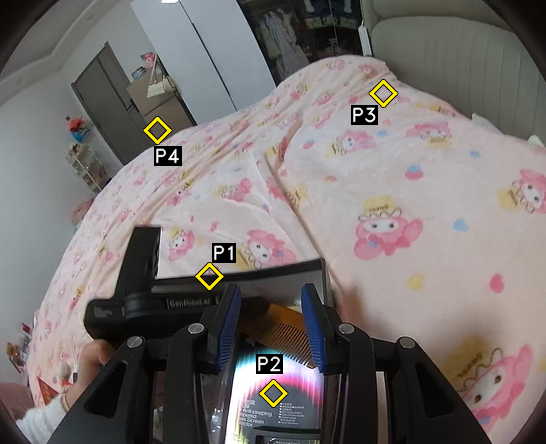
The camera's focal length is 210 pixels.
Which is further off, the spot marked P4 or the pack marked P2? the spot marked P4
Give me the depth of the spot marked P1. 8.2 in
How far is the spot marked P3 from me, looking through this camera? 15.4 in
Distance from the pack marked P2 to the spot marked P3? 24.7 in
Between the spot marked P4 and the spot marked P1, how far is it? 80.7 in
